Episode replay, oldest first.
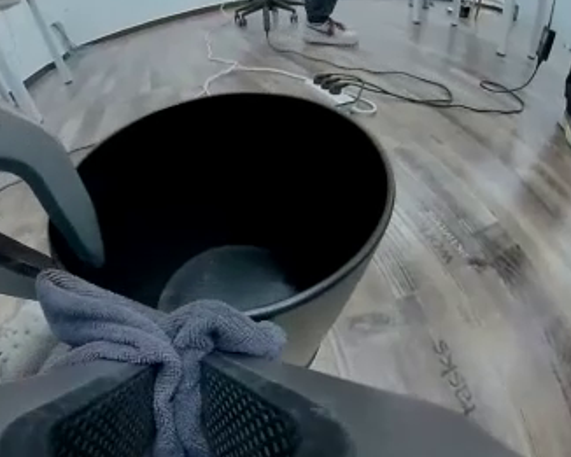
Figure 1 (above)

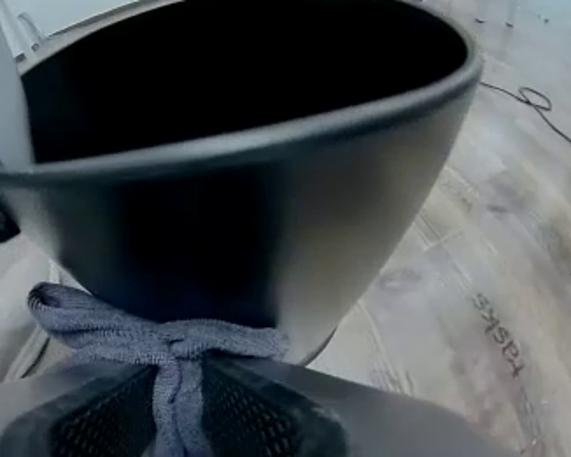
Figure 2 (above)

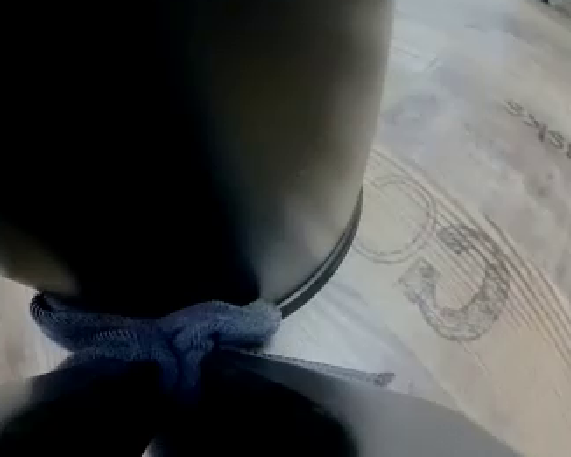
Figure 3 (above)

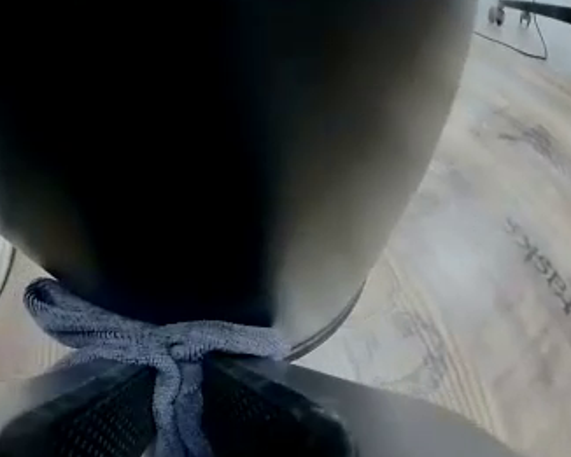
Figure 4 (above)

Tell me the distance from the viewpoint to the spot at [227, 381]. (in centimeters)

8.7 centimetres

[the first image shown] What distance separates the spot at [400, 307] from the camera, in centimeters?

38.2 centimetres

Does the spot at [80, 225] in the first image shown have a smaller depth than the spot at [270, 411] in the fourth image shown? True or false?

false

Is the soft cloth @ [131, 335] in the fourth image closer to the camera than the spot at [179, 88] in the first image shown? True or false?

true

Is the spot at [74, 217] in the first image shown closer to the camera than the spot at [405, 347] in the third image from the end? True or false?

true

